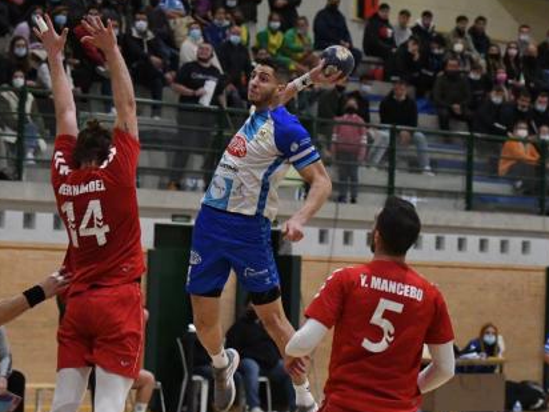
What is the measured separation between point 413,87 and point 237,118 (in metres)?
7.50

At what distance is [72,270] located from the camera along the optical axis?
9.56 m

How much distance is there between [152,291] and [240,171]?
11024 millimetres

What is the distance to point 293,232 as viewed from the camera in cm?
1046

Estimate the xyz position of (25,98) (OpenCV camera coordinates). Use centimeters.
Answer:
(-312, -136, 2085)

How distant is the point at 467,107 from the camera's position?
28.5 meters

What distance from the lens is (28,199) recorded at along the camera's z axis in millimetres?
21202

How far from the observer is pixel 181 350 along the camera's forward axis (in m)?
22.0

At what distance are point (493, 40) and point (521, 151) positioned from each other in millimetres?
10110

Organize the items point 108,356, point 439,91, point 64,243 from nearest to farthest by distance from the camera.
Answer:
point 108,356 → point 64,243 → point 439,91

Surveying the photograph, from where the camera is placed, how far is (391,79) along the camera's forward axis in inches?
1174

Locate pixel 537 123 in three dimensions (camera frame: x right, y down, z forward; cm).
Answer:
(450, -141, 2869)

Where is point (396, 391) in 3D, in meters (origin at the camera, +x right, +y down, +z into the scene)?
(0.59, 0.90, 8.10)

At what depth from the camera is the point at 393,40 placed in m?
30.8

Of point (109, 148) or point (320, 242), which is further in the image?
point (320, 242)

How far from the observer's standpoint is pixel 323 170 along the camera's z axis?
37.9ft

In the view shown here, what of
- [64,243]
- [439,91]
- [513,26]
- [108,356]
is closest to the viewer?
[108,356]

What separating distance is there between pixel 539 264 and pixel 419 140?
3351mm

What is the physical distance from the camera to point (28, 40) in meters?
23.7

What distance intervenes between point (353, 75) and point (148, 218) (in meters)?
8.92

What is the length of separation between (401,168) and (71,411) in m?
15.4

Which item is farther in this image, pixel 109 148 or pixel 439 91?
pixel 439 91

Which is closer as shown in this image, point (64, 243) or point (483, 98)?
point (64, 243)
